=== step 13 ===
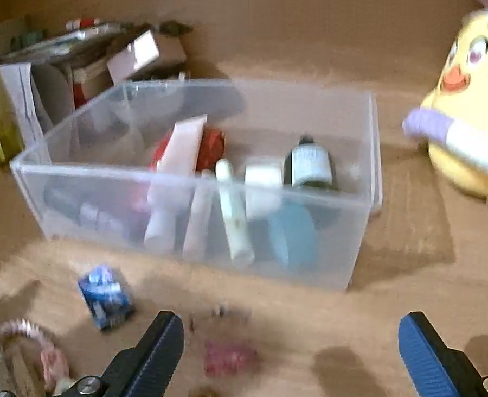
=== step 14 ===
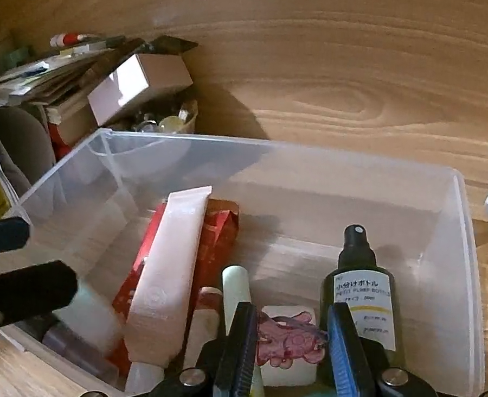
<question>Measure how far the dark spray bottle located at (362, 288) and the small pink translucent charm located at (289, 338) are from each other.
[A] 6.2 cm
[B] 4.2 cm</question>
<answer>B</answer>
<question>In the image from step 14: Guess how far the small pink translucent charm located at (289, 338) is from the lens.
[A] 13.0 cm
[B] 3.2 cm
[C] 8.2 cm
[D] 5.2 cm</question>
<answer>A</answer>
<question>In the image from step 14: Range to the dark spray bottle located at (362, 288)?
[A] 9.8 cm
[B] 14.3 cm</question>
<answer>B</answer>
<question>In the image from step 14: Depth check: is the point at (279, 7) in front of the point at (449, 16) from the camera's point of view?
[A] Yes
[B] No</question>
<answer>B</answer>
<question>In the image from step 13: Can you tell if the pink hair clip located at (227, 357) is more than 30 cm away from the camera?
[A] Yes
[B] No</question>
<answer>B</answer>
